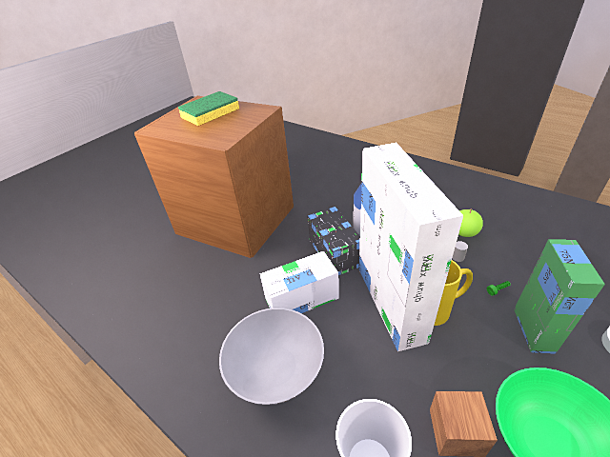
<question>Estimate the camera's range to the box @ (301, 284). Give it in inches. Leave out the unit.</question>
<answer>25.4</answer>
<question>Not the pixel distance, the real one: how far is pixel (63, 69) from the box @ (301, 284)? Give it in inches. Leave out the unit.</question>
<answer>44.8</answer>
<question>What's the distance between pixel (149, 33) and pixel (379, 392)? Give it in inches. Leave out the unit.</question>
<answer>57.2</answer>
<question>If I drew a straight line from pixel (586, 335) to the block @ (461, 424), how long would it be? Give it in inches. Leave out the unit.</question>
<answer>12.5</answer>
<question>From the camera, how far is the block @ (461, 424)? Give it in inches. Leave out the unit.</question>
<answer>18.5</answer>
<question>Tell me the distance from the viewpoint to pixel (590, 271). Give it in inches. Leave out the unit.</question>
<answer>19.5</answer>
